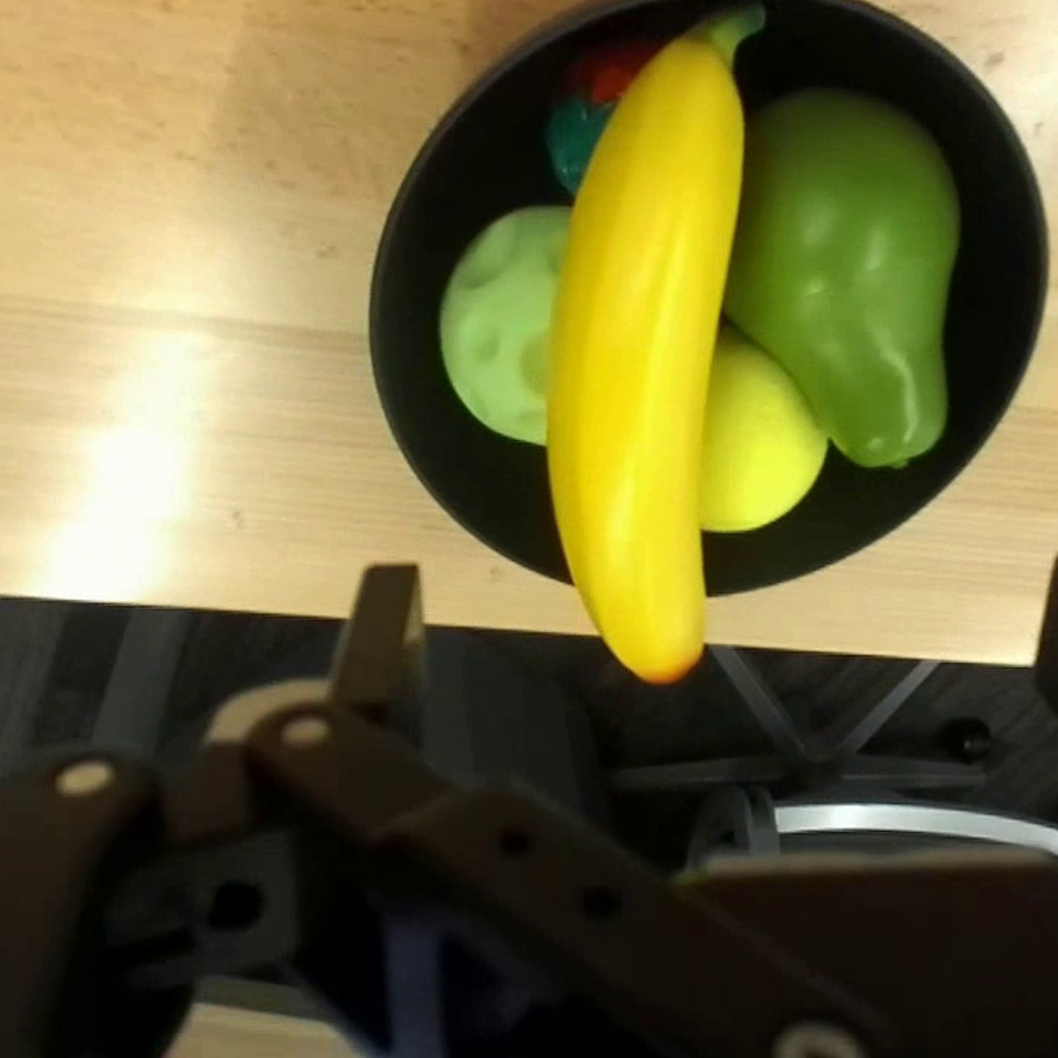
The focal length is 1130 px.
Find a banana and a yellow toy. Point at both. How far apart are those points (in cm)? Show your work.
Banana: pixel (638, 368), depth ≈ 23.7 cm
Yellow toy: pixel (760, 442), depth ≈ 29.9 cm
Offset across the image ≈ 3.6 cm
Depth offset = 29.9 − 23.7 = 6.2 cm
Straight-line distance = √(offset across the image² + depth offset²) = √(3.6² + 6.2²) = 7.2 cm
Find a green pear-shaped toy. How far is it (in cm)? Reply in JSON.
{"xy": [848, 263], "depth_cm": 26.7}
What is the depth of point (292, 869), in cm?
11.3
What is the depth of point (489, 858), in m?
0.087
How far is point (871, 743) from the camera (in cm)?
171.6
